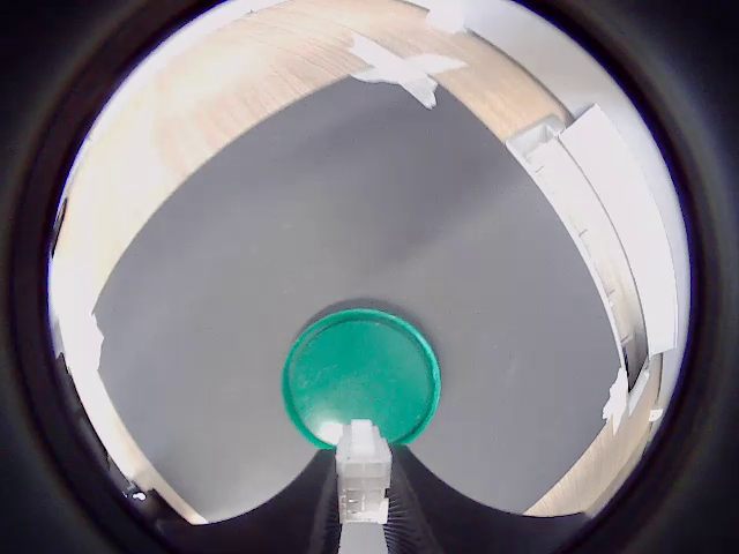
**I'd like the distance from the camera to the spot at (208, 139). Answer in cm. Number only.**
17.9

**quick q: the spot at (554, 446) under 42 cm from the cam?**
Yes

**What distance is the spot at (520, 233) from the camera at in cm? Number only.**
19.1

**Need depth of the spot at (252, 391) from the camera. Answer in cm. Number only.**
16.5

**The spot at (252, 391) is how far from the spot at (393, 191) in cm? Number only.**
14.2

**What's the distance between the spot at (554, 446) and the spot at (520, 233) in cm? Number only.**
17.1

